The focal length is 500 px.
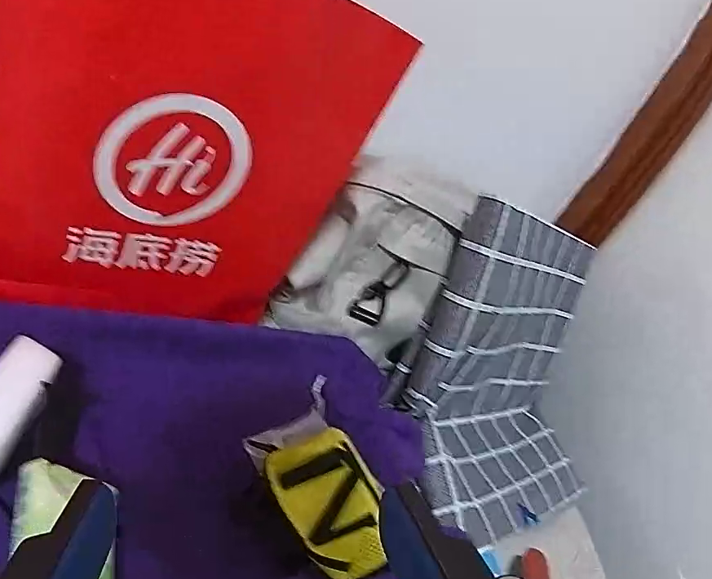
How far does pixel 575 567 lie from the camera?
0.464 m

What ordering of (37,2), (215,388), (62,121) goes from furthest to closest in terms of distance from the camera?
1. (215,388)
2. (62,121)
3. (37,2)

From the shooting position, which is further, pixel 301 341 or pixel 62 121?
pixel 301 341

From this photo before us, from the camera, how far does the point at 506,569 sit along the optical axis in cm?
39.8

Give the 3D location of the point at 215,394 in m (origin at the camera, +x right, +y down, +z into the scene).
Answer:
(-0.102, 0.076, 0.350)

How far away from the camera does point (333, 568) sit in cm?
27.9

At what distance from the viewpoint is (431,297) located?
436mm

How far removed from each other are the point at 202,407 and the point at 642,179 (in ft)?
2.160

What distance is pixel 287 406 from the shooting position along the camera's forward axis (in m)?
0.381

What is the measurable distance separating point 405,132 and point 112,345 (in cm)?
33.7

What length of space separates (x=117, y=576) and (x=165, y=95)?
10.09 inches

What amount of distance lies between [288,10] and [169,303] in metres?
0.207

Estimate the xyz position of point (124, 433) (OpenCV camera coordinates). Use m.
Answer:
(-0.146, 0.090, 0.284)

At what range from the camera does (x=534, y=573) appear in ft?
1.363

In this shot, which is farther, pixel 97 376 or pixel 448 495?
pixel 448 495

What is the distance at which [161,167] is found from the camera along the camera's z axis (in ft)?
0.825

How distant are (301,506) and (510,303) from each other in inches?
9.71

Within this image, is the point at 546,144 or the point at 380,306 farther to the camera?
the point at 546,144

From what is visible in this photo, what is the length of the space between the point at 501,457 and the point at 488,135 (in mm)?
342

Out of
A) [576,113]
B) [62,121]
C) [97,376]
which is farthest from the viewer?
[576,113]

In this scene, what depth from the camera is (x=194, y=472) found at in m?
0.294

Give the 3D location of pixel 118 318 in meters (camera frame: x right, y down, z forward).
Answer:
(-0.157, 0.017, 0.307)

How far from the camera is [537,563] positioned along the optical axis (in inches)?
16.87
